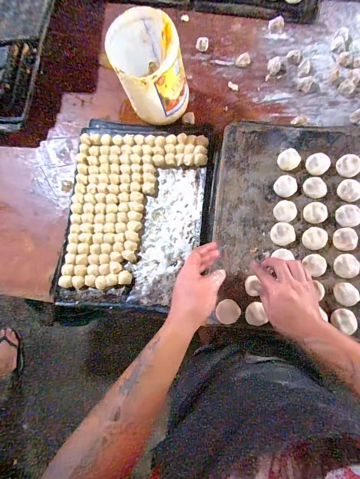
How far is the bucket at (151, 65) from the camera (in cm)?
55.3
